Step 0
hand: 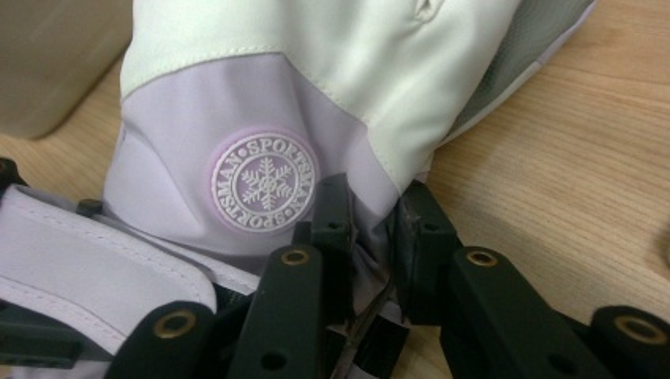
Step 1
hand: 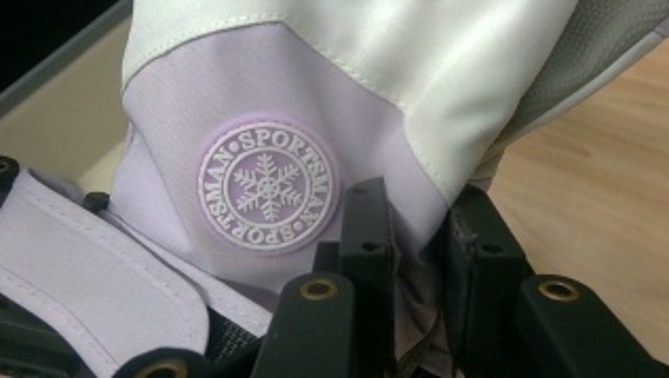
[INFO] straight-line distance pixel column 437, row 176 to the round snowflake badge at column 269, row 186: 0.033 m
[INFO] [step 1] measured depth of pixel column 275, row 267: 0.093 m
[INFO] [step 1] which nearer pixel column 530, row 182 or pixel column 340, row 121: pixel column 340, row 121
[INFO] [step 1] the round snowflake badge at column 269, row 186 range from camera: 0.089 m
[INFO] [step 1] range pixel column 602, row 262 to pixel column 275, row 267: 0.210 m
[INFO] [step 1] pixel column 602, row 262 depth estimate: 0.233 m
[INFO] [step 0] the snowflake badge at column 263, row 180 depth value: 0.085 m
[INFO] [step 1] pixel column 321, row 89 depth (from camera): 0.088 m
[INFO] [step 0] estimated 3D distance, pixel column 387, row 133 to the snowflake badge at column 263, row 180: 0.033 m
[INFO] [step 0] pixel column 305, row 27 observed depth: 0.080 m
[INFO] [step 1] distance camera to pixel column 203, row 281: 0.090 m
